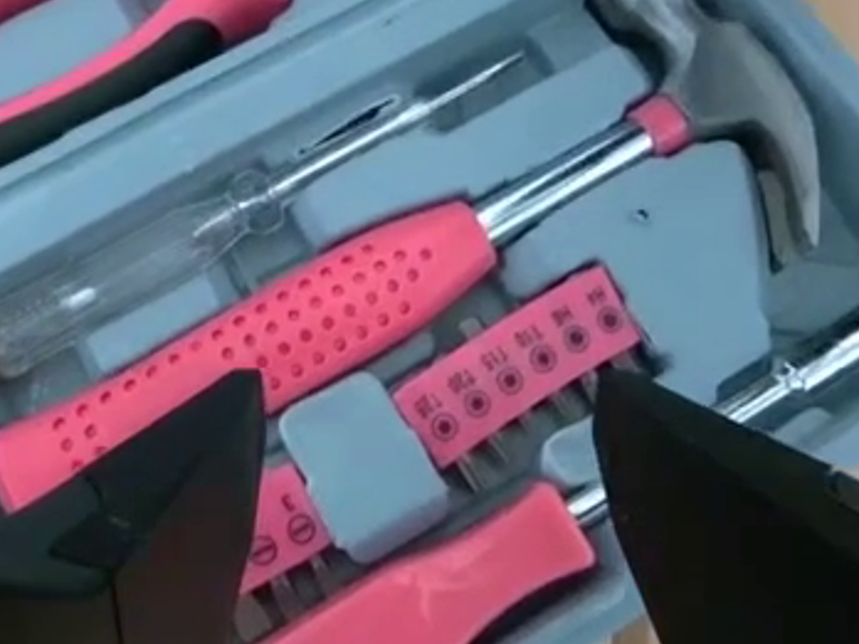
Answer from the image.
1. If the gripper ignored the item closer to the image's bottom edge, which of the hammer at [719, 75] or the screwdriver at [238, 208] would it pick?
the hammer
2. In normalised coordinates running from -1 at the left edge to +1 at the right edge, is the screwdriver at [238, 208]'s horizontal coordinate positive or negative?
negative
3. Counting pixel columns from the left edge, does the screwdriver at [238, 208] come before the middle column?
yes
